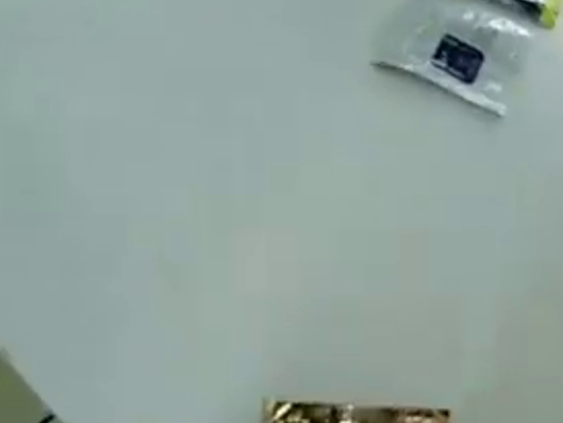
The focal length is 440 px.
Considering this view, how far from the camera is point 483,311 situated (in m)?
0.138

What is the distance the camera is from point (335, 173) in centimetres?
16.8

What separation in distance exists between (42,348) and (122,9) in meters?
0.197

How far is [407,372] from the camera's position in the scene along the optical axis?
5.32 inches

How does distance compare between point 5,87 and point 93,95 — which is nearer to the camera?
point 93,95

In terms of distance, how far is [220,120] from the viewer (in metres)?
0.187

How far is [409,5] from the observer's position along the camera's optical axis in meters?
0.199

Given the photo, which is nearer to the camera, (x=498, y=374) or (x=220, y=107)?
(x=498, y=374)

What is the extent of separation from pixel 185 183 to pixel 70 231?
0.058 m

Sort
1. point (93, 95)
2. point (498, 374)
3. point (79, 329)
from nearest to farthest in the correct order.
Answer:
point (498, 374) < point (79, 329) < point (93, 95)

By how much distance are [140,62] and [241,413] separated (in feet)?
0.579

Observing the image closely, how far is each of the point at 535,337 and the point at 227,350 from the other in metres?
0.112

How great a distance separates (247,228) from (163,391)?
6.9 centimetres

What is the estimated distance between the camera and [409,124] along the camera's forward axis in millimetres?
171

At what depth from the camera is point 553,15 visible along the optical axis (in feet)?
0.610

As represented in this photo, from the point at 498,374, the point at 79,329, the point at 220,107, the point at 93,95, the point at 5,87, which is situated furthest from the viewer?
the point at 5,87

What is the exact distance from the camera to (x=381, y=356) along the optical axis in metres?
0.139

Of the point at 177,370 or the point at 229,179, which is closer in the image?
the point at 177,370

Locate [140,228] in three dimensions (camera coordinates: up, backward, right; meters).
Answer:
(-0.006, -0.173, -0.058)

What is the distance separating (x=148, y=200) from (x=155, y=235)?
0.017 metres

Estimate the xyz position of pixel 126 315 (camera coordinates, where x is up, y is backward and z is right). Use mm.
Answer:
(-39, -160, -62)

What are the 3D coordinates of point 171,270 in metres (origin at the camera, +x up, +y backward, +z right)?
(-0.022, -0.164, -0.043)

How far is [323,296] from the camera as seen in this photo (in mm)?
150
